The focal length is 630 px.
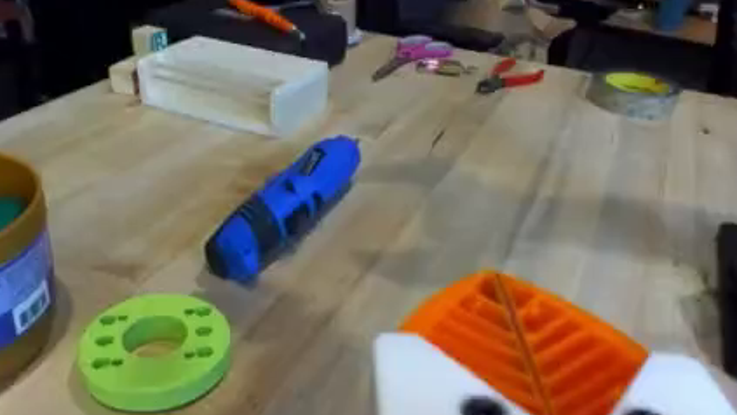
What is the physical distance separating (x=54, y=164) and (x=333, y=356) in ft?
1.195

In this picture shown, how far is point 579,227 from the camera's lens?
1.821 feet

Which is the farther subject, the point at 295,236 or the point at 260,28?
the point at 260,28

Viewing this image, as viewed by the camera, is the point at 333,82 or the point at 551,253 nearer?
the point at 551,253

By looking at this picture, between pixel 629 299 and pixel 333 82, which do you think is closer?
pixel 629 299

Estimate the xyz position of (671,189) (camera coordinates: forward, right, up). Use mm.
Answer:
(633, 295, 17)

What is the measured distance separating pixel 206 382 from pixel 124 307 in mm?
81

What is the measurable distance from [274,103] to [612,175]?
0.349 metres

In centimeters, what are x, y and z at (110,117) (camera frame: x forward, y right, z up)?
(69.4, -28.4, 9.8)

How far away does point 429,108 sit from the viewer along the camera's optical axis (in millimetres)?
779

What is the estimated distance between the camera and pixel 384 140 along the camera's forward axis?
0.689 meters

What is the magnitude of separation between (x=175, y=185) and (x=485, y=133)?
34.5 centimetres

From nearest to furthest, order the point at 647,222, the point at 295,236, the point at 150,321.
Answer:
the point at 150,321 < the point at 295,236 < the point at 647,222

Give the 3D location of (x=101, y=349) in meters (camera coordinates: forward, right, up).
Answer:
(0.359, -0.155, -0.083)

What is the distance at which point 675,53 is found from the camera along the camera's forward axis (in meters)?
1.843

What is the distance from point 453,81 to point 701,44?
125.1 cm

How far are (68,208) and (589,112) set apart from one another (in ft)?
1.976

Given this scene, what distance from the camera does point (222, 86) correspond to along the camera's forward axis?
686mm

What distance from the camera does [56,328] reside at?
0.400 m

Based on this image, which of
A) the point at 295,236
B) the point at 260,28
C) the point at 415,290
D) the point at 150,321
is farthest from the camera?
the point at 260,28

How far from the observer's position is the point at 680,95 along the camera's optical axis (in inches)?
34.32

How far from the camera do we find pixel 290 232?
488 mm

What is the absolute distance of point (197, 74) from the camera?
0.699m
